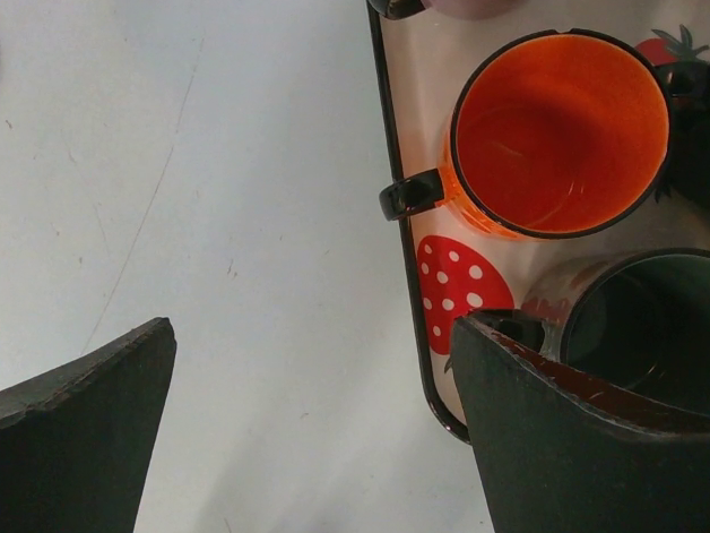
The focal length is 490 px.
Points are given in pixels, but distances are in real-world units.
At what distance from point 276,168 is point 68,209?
0.147 meters

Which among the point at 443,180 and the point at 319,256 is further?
the point at 319,256

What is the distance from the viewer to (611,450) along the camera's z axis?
0.234 feet

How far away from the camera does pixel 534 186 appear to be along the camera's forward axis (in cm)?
29.3

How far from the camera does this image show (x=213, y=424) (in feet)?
1.022

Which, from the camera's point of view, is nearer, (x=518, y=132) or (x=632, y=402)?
(x=632, y=402)

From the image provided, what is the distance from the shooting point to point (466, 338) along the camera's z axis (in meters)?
0.136

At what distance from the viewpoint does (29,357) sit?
0.318 meters

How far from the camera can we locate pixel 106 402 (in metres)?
0.097

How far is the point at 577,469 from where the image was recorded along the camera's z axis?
8.0 centimetres

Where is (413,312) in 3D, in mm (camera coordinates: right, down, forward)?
(33, 27, 289)

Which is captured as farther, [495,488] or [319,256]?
[319,256]

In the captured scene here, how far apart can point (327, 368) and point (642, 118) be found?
0.210 meters

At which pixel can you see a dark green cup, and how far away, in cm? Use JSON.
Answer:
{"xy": [689, 336], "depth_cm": 26.4}

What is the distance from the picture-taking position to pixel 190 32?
1.009 ft

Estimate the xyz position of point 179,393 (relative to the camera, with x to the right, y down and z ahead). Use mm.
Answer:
(-117, 84, 312)

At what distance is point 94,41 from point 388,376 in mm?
294

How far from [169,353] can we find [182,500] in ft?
0.739

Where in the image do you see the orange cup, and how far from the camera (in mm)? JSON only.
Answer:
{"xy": [559, 134], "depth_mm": 285}
